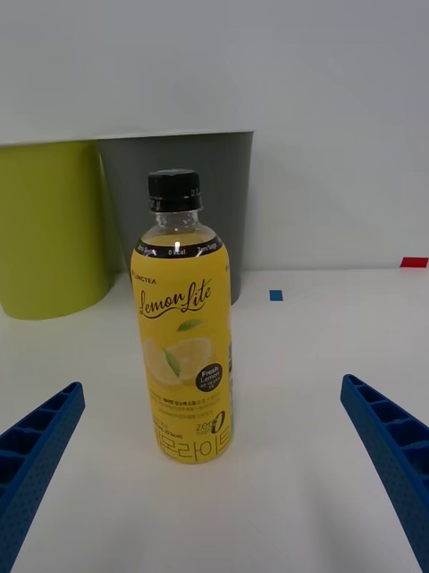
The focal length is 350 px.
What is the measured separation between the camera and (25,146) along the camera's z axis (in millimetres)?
380

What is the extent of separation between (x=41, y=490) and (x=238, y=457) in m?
0.19

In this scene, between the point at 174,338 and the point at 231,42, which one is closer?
the point at 174,338

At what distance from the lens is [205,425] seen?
0.24 metres

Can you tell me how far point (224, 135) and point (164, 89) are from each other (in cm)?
20.7

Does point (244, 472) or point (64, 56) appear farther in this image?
point (64, 56)

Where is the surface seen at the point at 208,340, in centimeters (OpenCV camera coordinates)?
(-0.1, 3.2, 21.6)

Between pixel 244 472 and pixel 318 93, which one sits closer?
pixel 244 472

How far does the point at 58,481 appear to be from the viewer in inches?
9.79

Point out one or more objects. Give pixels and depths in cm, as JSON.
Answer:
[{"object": "light green bin", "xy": [48, 229], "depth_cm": 43.4}, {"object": "gray bin", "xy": [225, 197], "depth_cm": 41.2}, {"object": "small PET bottle", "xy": [183, 322], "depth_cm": 20.7}]

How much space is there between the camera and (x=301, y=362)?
37.0 centimetres

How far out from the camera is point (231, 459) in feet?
0.85

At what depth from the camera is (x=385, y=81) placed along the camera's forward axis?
48.9 cm

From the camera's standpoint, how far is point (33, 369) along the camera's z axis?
37.6 cm

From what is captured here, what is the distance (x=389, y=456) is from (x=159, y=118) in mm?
544

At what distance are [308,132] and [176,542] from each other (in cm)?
52.7

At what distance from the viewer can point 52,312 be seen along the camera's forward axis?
0.48 m

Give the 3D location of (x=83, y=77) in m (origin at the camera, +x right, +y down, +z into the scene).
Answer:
(-0.188, -0.312, 0.512)
